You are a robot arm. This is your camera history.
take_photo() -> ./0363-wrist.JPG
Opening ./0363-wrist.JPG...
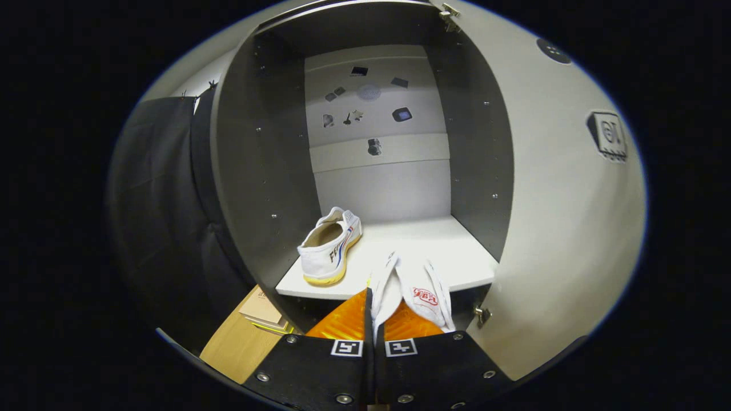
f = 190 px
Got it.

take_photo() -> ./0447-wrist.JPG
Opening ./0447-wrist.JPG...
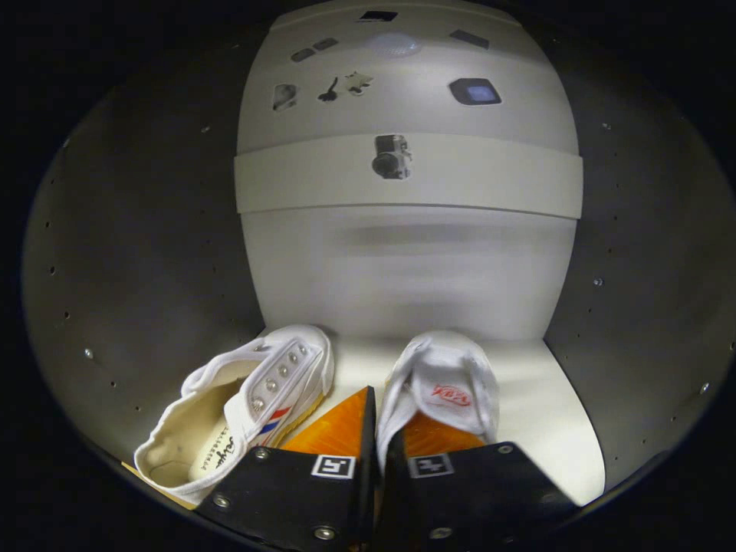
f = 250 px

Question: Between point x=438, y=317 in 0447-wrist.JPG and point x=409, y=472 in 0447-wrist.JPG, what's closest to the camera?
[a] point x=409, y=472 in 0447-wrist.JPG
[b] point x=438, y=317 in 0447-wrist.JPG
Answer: [a]

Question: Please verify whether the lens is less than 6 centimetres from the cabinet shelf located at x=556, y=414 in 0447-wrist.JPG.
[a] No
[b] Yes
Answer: [a]

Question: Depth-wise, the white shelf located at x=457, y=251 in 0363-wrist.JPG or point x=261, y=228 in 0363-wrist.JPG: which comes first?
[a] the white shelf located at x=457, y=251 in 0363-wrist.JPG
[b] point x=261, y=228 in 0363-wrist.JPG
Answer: [b]

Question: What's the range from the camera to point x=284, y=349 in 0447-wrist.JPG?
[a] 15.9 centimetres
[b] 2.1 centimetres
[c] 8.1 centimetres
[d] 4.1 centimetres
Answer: [a]

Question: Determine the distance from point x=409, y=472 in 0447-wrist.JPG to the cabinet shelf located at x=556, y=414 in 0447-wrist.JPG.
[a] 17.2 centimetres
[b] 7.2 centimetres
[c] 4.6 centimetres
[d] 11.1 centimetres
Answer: [a]

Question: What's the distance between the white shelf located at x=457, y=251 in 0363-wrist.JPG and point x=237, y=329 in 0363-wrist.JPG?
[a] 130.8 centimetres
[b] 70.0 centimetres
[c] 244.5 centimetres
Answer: [b]

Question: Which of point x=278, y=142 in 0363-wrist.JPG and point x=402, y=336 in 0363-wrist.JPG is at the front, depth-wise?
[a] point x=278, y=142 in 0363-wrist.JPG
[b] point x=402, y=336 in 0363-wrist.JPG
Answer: [b]

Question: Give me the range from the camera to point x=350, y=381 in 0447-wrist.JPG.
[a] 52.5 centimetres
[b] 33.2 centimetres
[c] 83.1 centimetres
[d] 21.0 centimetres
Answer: [d]

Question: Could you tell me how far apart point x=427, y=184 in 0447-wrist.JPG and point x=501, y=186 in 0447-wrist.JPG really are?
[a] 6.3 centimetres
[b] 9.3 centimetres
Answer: [a]

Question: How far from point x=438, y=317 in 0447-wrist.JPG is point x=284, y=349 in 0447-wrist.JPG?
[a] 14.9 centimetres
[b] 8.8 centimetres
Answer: [a]

